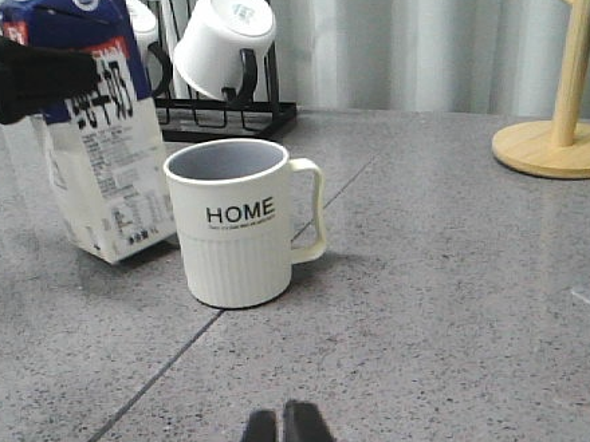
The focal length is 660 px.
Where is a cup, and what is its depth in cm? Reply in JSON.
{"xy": [231, 185], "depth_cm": 40.2}
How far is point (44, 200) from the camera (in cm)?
66.4
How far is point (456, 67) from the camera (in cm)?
78.9
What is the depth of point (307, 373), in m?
0.390
